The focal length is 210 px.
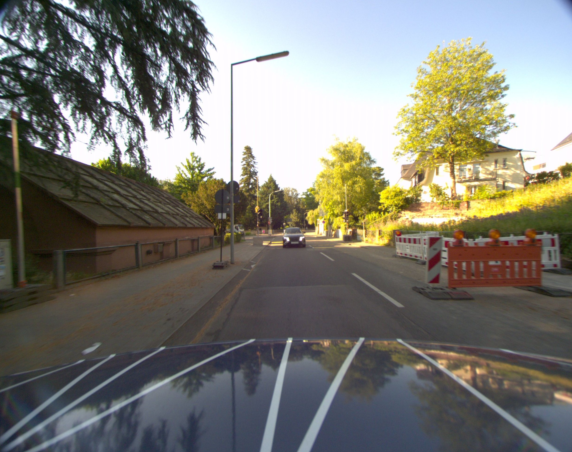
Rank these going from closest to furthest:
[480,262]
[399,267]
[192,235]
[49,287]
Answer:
[480,262] < [49,287] < [399,267] < [192,235]

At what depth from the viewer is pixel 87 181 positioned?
10.2 m

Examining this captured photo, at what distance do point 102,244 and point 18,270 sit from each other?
299cm

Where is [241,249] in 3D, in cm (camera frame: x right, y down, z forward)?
(-330, 182, 1606)

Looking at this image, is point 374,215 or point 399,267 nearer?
point 399,267

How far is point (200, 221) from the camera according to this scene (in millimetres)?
17884

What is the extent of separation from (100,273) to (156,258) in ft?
11.7

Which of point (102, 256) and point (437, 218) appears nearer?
point (102, 256)

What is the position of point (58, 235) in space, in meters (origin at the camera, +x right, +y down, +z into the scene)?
(-7.24, 0.31, 6.93)

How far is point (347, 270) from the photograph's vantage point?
8416mm

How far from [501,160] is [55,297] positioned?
134 feet

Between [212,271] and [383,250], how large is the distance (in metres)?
11.8

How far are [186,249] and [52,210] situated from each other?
746 cm

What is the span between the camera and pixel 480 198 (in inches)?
919

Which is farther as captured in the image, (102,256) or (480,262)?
(102,256)

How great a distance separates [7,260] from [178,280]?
3.32 metres

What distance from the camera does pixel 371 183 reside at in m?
30.9

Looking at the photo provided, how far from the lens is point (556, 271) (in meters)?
5.79

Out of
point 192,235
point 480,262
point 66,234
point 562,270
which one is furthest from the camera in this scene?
point 192,235

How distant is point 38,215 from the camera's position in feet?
22.7

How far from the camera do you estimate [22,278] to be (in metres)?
4.29

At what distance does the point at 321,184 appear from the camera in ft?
118

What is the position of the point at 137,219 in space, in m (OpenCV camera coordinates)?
(-6.47, -0.27, 9.43)
